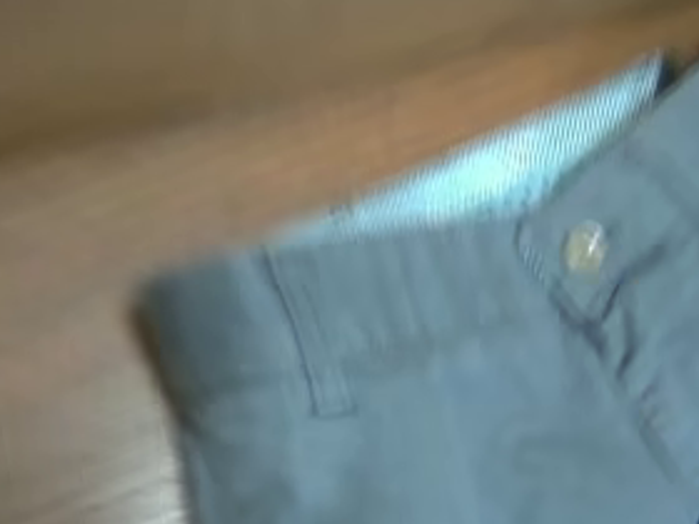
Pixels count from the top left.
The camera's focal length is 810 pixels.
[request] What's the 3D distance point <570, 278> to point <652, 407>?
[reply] 0.051 meters
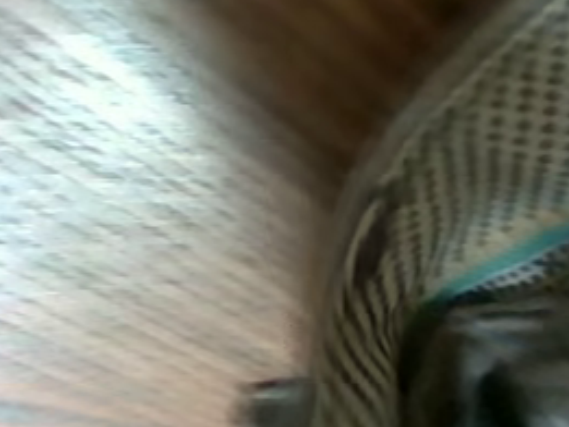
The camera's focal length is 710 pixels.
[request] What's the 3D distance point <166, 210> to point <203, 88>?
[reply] 0.017 meters
